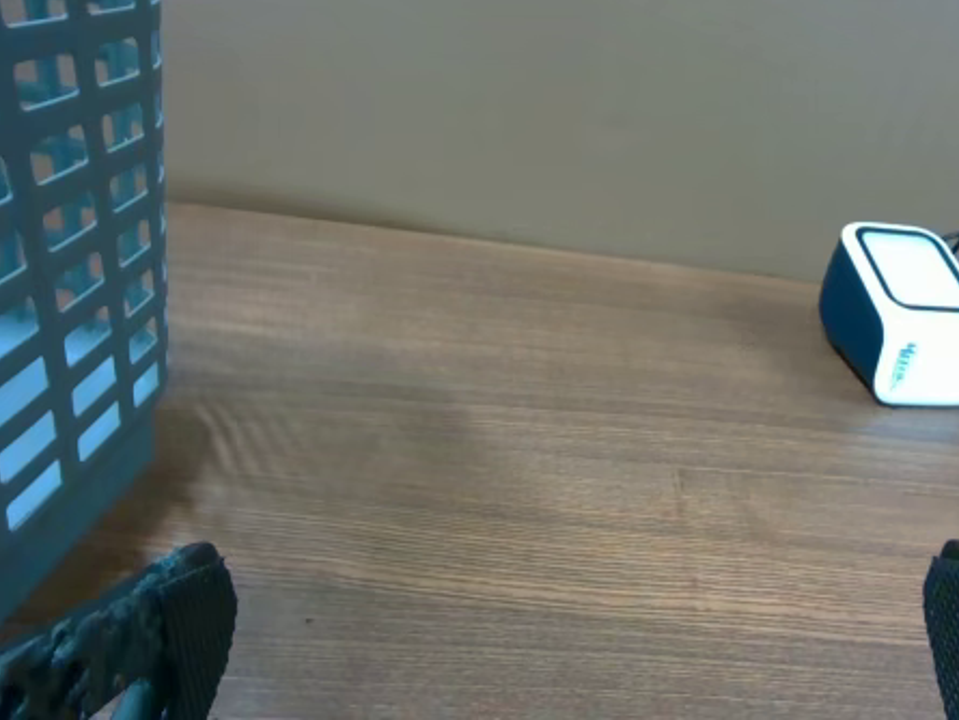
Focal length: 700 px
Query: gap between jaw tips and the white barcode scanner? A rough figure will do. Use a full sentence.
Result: The distance separating the white barcode scanner from the fingertips is 17 in.
